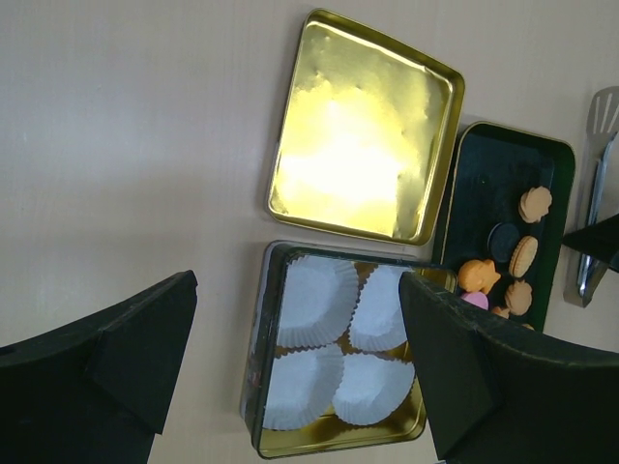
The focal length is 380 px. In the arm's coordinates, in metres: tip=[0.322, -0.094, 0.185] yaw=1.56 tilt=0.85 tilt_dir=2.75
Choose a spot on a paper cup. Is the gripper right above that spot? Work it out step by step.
Paper cup: pixel (306, 377)
Spot straight below the gripper: (222, 234)
Offset right in the picture ≈ 0.069 m
Offset up in the picture ≈ -0.132 m
Picture right, in the arm's axes = (cos(yaw), sin(yaw)) = (cos(1.56), sin(1.56)) = (0.011, 1.000)
Picture up, in the arm's axes = (-sin(yaw), cos(yaw)) = (-1.000, 0.011)
Move = offset right × picture right + offset up × picture up = 0.069 × (0.011, 1.000) + (-0.132) × (-1.000, 0.011) = (0.133, 0.068) m
New position = tip + move = (0.322, -0.094) + (0.133, 0.068) = (0.455, -0.026) m
Length of the move = √(0.133² + 0.068²) = 0.149 m
Lined up (within 0.02 m)? 0.149 ≥ 0.02, so no
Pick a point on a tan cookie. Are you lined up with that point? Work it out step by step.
Tan cookie: pixel (523, 256)
Spot straight below the gripper: (222, 234)
Offset right in the picture ≈ 0.327 m
Offset up in the picture ≈ -0.038 m
Picture right, in the arm's axes = (cos(yaw), sin(yaw)) = (cos(1.56), sin(1.56)) = (0.011, 1.000)
Picture up, in the arm's axes = (-sin(yaw), cos(yaw)) = (-1.000, 0.011)
Move = offset right × picture right + offset up × picture up = 0.327 × (0.011, 1.000) + (-0.038) × (-1.000, 0.011) = (0.042, 0.327) m
New position = tip + move = (0.322, -0.094) + (0.042, 0.327) = (0.364, 0.233) m
Length of the move = √(0.042² + 0.327²) = 0.330 m
Lined up (within 0.02 m)? 0.330 ≥ 0.02, so no
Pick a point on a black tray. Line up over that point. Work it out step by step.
Black tray: pixel (499, 161)
Spot straight below the gripper: (222, 234)
Offset right in the picture ≈ 0.302 m
Offset up in the picture ≈ 0.066 m
Picture right, in the arm's axes = (cos(yaw), sin(yaw)) = (cos(1.56), sin(1.56)) = (0.011, 1.000)
Picture up, in the arm's axes = (-sin(yaw), cos(yaw)) = (-1.000, 0.011)
Move = offset right × picture right + offset up × picture up = 0.302 × (0.011, 1.000) + 0.066 × (-1.000, 0.011) = (-0.063, 0.303) m
New position = tip + move = (0.322, -0.094) + (-0.063, 0.303) = (0.259, 0.209) m
Length of the move = √((-0.063)² + 0.303²) = 0.309 m
Lined up to begin with (within 0.02 m)? 0.309 ≥ 0.02, so no
